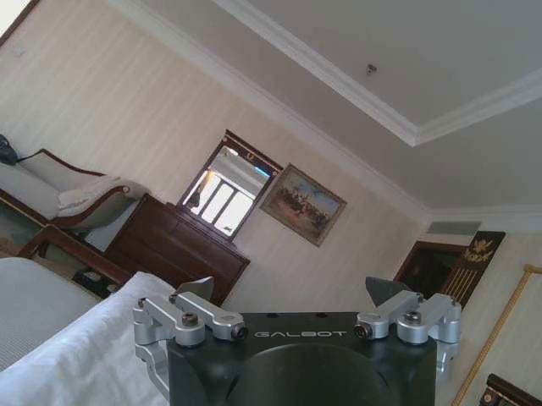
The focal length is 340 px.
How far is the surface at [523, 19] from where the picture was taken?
From the viewpoint of this photo, the surface at [523, 19] is 1.57 m away.
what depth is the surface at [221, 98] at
The distance between the lens and the surface at [221, 98] is 3.68 m.
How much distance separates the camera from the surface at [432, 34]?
In camera coordinates, the surface at [432, 34] has a depth of 1.92 m.
